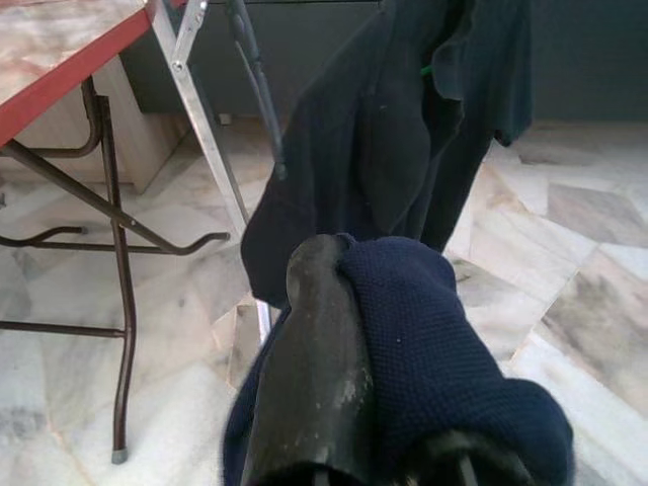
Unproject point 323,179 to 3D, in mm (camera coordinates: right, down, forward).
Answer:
(-1, -48, 315)

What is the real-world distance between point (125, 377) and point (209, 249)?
465 mm

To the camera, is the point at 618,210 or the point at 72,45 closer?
the point at 72,45

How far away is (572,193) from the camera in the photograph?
4.203 ft

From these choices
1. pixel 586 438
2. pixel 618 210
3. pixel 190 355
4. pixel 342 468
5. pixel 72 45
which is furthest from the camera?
pixel 618 210

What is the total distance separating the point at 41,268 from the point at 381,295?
4.390 feet

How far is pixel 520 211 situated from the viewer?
1.236 metres

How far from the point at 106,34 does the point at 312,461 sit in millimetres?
429

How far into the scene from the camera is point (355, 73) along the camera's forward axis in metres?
0.281

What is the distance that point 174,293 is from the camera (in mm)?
1056

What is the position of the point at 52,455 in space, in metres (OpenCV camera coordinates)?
(-0.524, 0.408, 0.786)

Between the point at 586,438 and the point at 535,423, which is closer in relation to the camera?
the point at 535,423

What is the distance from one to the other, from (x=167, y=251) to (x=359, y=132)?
0.694 m

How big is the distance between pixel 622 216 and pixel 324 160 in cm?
124.4

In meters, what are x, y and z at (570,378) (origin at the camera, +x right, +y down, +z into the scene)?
(0.512, 0.283, 0.856)

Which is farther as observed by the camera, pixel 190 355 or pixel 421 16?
pixel 190 355

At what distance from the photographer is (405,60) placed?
0.298m

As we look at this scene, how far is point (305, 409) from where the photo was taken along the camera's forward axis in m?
0.072

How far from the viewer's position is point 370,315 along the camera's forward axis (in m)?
0.069

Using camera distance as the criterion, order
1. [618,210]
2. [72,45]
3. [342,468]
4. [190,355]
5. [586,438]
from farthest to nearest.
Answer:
[618,210] → [190,355] → [586,438] → [72,45] → [342,468]

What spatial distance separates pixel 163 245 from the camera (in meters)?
0.861

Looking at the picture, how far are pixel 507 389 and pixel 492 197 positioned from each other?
1317mm

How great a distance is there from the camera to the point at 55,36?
36.7 cm
